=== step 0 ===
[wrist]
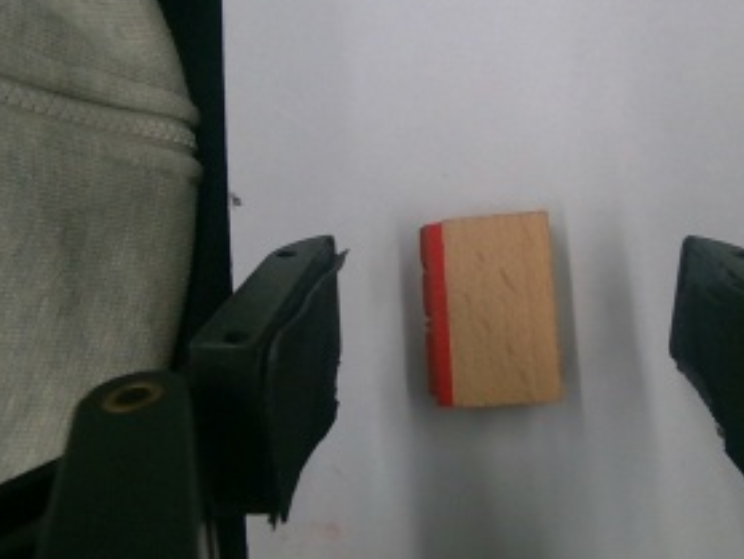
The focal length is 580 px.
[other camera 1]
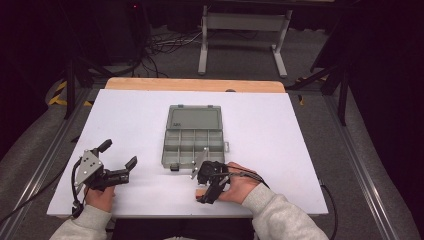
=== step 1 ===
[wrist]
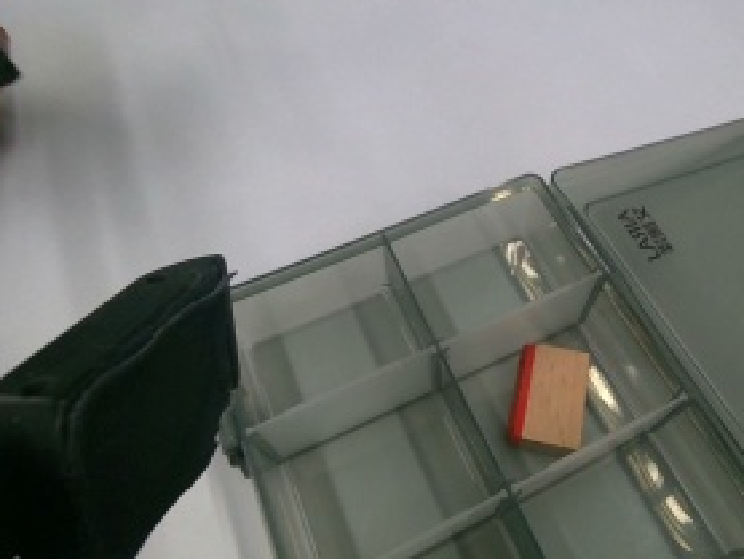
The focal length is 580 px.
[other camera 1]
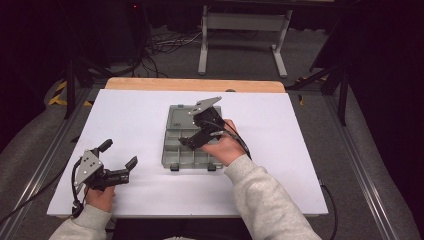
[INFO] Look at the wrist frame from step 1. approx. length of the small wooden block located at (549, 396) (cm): 3.7
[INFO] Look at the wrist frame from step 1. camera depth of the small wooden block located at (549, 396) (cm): 20.5
